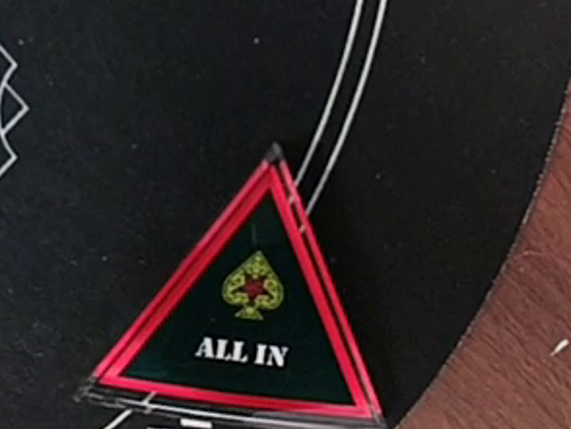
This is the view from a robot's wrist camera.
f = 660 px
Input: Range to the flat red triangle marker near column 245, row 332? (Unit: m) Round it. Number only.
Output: 0.14
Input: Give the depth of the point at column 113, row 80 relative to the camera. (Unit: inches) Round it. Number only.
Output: 5
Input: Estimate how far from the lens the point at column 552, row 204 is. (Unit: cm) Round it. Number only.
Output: 15
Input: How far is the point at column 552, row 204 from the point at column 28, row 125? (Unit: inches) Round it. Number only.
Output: 5
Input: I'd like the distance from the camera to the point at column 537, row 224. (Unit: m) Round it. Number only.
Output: 0.15
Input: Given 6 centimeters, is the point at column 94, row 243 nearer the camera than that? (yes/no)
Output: no
